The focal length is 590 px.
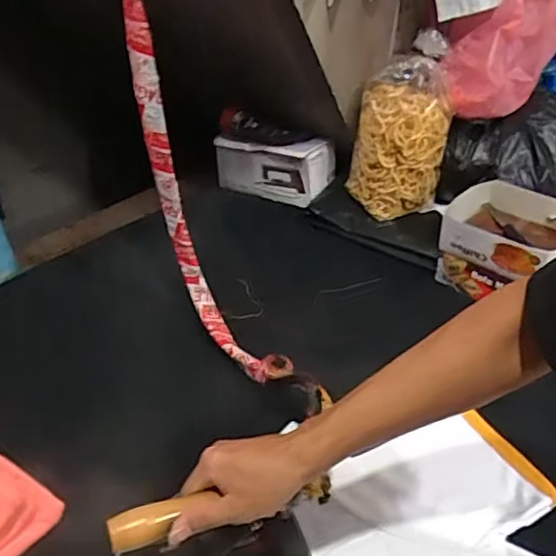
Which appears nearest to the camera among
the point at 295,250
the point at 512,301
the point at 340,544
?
the point at 512,301

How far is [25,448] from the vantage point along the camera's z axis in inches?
28.43

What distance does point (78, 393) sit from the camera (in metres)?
0.80

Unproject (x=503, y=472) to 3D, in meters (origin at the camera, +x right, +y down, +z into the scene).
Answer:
(0.274, 0.236, 0.704)

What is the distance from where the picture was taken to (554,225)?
39.94 inches

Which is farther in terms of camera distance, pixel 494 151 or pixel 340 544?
pixel 494 151

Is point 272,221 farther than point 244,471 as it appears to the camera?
Yes

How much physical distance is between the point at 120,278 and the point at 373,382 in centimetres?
56.2

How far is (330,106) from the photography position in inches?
45.59

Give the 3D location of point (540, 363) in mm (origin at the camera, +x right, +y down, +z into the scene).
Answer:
(230, 75, 507)

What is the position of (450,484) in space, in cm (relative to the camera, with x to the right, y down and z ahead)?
(20.5, 24.4, 69.1)

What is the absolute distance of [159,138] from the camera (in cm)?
77.7

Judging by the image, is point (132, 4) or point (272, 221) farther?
point (272, 221)

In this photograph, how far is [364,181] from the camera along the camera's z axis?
1.16 metres

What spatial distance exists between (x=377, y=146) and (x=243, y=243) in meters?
0.32

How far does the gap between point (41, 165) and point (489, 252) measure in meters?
1.09

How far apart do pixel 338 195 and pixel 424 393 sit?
0.75 metres

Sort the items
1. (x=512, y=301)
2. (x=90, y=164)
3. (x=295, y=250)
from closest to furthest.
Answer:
(x=512, y=301)
(x=295, y=250)
(x=90, y=164)

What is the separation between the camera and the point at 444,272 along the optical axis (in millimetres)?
1021

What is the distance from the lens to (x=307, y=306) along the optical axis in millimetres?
988

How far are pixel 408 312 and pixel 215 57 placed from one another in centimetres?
66.4

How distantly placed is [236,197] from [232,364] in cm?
50.3

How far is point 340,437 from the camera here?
52.2cm
